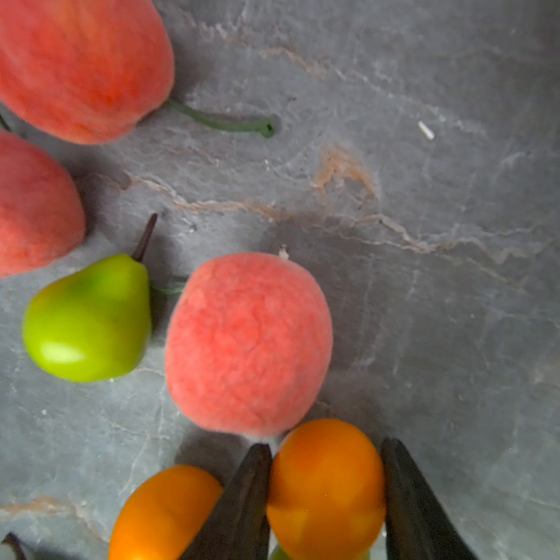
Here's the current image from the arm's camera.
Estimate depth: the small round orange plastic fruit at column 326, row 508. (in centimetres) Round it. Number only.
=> 7
